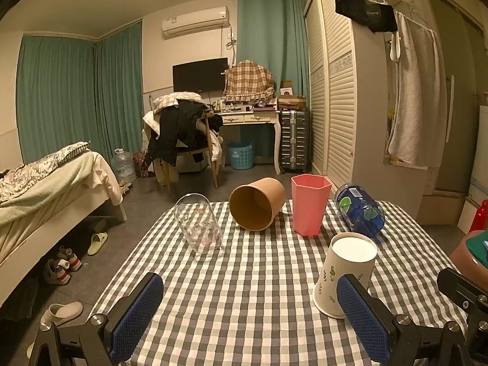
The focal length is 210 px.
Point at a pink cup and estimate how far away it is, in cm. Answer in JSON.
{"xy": [309, 203], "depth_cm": 32.3}
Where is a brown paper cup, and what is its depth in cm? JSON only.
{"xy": [256, 203], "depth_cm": 42.8}
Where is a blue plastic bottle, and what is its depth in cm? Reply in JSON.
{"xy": [361, 210], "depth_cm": 31.4}
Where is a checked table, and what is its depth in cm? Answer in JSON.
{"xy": [244, 306], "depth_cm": 23.3}
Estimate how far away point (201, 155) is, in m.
2.224
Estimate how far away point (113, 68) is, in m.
2.182
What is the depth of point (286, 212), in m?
0.432
